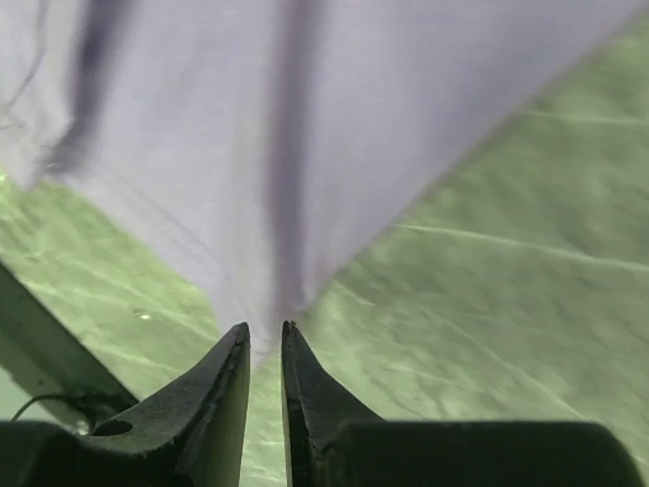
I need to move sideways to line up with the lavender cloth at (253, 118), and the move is 3 mm to the left.
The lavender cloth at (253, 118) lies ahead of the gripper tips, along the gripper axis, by 45 mm.
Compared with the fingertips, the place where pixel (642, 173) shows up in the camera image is higher.
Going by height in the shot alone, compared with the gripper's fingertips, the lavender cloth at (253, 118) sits higher.
